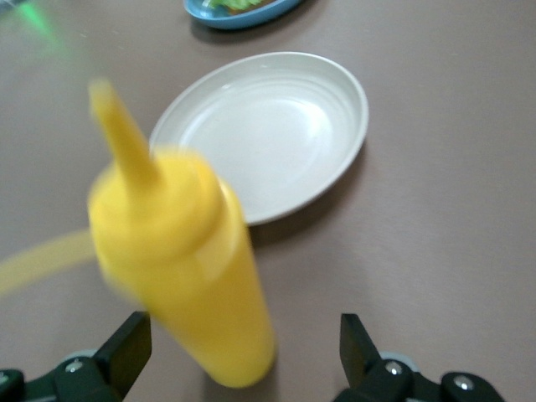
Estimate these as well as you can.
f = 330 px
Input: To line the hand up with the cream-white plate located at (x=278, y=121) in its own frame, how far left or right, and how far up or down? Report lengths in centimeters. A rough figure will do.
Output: The sideways and vertical offset from the gripper's axis to the cream-white plate located at (x=278, y=121) is 2 centimetres to the right and 12 centimetres up.
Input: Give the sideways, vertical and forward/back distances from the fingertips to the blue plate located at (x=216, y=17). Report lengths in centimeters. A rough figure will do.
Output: The blue plate located at (x=216, y=17) is 6 centimetres to the left, 28 centimetres up and 30 centimetres forward.
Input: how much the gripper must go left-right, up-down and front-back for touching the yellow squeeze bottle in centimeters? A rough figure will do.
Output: 2 centimetres to the left, 6 centimetres up and 7 centimetres back to reach the yellow squeeze bottle.
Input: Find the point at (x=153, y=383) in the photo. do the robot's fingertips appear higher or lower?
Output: The robot's fingertips are higher in the photo.
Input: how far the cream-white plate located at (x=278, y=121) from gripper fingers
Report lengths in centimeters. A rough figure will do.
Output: The gap is 20 centimetres.
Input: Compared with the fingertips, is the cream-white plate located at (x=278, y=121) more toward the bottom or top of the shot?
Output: The cream-white plate located at (x=278, y=121) is closer to the top edge than the fingertips.
